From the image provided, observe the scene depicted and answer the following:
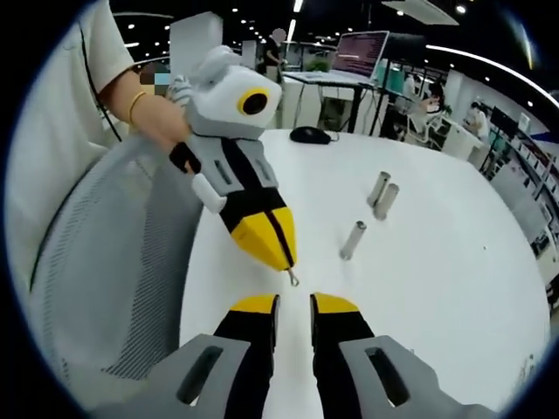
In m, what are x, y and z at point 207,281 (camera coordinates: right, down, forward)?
(-0.098, 0.083, 0.198)

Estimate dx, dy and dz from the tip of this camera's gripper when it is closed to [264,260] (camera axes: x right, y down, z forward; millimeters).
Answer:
(-22, -27, 6)

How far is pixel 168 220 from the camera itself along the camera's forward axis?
24.6 centimetres

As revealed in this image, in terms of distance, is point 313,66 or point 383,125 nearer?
point 383,125

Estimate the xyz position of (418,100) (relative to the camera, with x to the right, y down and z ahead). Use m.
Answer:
(1.509, -1.308, 1.456)

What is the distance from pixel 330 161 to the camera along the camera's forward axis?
1.332 ft

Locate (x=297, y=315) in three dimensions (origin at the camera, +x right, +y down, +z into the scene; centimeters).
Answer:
(0.9, 11.1, 17.9)

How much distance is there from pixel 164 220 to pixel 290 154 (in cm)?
29.8

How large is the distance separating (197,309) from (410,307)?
261 millimetres

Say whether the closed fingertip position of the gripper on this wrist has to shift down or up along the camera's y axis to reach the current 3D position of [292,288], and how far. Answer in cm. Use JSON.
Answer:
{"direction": "down", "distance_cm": 2.5}

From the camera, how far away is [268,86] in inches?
4.88

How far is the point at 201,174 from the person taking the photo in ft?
0.400

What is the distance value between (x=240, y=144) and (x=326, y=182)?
0.216 m

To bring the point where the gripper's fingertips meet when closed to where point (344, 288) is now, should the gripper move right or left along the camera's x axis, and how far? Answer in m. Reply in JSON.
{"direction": "right", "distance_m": 0.063}

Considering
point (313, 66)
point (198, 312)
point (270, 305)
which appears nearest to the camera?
point (270, 305)

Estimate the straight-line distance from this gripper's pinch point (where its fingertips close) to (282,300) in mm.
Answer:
75

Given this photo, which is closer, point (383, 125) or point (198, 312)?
point (198, 312)

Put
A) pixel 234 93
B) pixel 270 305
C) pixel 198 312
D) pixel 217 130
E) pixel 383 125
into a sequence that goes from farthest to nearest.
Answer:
1. pixel 383 125
2. pixel 198 312
3. pixel 217 130
4. pixel 234 93
5. pixel 270 305

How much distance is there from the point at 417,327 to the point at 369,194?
25.0cm

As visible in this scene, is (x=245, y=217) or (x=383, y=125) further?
(x=383, y=125)

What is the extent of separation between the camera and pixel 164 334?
154 millimetres

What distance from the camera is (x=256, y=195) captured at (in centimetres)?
14.6

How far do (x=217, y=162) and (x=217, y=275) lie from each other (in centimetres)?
13.9

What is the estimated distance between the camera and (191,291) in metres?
0.186

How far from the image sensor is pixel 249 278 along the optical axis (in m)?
0.207

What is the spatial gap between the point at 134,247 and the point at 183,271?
0.267 ft

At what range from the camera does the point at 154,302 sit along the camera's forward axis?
174 mm
